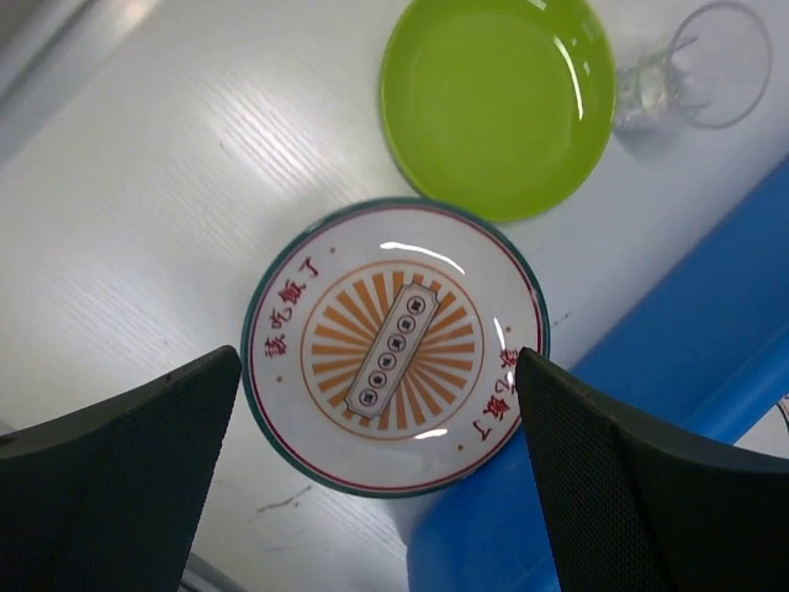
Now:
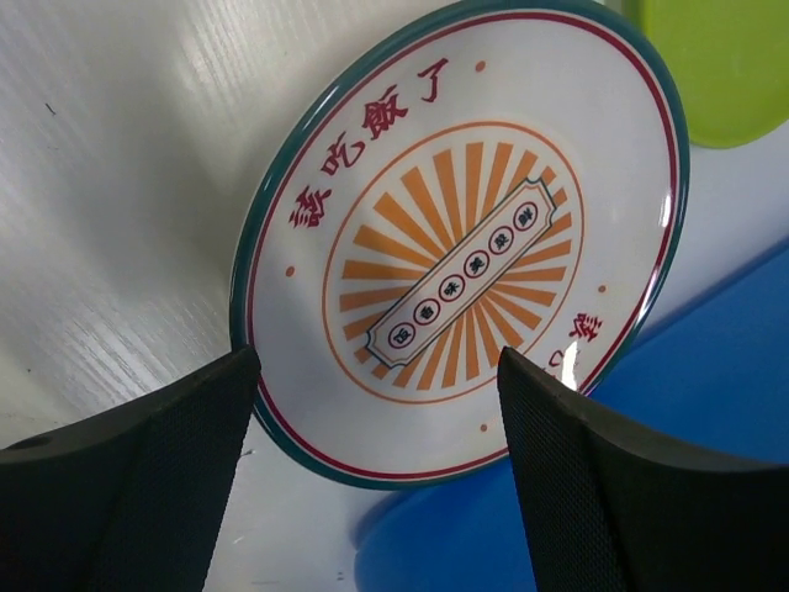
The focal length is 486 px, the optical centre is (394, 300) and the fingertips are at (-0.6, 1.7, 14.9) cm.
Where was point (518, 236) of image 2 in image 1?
[417, 317]
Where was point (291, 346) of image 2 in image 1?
[296, 418]
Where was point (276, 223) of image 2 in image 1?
[258, 359]
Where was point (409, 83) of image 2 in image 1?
[297, 274]
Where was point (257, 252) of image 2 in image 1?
[252, 376]
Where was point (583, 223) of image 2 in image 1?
[465, 293]
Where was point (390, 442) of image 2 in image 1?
[394, 466]
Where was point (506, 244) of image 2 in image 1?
[411, 325]
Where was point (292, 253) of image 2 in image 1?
[276, 370]
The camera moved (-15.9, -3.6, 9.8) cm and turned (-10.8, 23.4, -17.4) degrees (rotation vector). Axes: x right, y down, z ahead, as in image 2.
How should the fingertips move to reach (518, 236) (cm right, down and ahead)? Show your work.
Same point in image 1: (417, 317)
Lens distortion: small
Corrected for the turn = (417, 317) rotated by (10.8, -23.4, 17.4) degrees = (220, 197)
Disparity in x = 220 − 518 = -298 px
Pixels from centre = 220 − 394 = -174 px
Depth = (focal length × move right − pixels from centre × move ahead) / disparity = (486 × (-15.9) − (-174) × 9.8) / (-298) = (-7727.4 − (-1705.2)) / (-298) = -6022.2 / (-298) = 20.2 cm
Right of the camera = (x − centre x) × depth / focal length = (518 − 394) × 20.2 / 486 = 5.2 cm
Down from the camera = (y − centre y) × depth / focal length = (236 − 300) × 20.2 / 486 = -2.7 cm
Offset = (right, down, depth) − fingertips = (5.2, -2.7, 20.2) − (-0.6, 1.7, 14.9) = (5.8, -4.4, 5.3) cm
Would the fingertips close on that exact spot? no
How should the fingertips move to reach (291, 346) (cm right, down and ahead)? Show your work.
Same point in image 1: (296, 418)
Lens distortion: small
Corrected for the turn = (296, 418) rotated by (10.8, -23.4, 17.4) degrees = (40, 264)
Disparity in x = 40 − 291 = -251 px
Pixels from centre = 40 − 394 = -354 px
Depth = (focal length × move right − pixels from centre × move ahead) / disparity = (486 × (-15.9) − (-354) × 9.8) / (-251) = (-7727.4 − (-3469.2)) / (-251) = -4258.2 / (-251) = 17.0 cm
Right of the camera = (x − centre x) × depth / focal length = (291 − 394) × 17.0 / 486 = -3.6 cm
Down from the camera = (y − centre y) × depth / focal length = (346 − 300) × 17.0 / 486 = 1.6 cm
Offset = (right, down, depth) − fingertips = (-3.6, 1.6, 17.0) − (-0.6, 1.7, 14.9) = (-3.0, -0.1, 2.1) cm
Would the fingertips close on that exact spot? maybe
